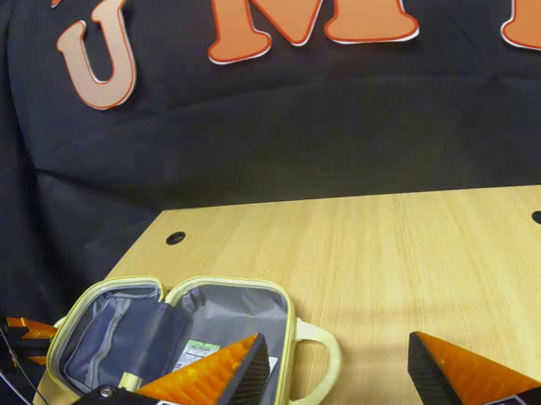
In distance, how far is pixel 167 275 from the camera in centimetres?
58.1

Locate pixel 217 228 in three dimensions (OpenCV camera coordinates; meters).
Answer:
(-0.125, 0.067, 0.685)

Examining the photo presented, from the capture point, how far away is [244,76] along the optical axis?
48.6 centimetres

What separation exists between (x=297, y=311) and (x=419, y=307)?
185 millimetres

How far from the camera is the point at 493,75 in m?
0.36

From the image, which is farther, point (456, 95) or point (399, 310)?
point (456, 95)

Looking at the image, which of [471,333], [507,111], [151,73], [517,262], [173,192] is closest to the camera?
[471,333]

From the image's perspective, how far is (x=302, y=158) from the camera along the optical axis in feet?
1.94

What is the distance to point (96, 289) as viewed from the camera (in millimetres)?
489

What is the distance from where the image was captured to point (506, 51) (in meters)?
0.32

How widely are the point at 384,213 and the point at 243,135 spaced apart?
1.107 ft

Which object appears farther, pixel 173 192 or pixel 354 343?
pixel 173 192

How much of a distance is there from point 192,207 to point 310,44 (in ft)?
1.73

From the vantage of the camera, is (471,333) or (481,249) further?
(481,249)

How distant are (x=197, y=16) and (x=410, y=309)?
0.64 m

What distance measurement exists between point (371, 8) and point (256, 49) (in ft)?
0.67

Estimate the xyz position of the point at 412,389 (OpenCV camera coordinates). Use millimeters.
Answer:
(158, 257, 259)

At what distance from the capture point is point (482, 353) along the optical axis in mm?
260

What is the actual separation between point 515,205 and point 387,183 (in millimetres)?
296

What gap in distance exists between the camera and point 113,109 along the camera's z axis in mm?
584

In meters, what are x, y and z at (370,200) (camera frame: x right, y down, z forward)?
(0.217, -0.006, 0.620)

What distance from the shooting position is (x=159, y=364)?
328 millimetres

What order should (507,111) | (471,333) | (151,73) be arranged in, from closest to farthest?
1. (471,333)
2. (507,111)
3. (151,73)
